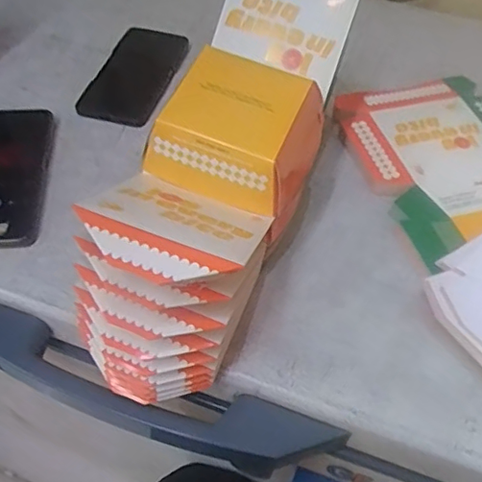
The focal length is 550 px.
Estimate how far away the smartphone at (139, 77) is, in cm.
62.0
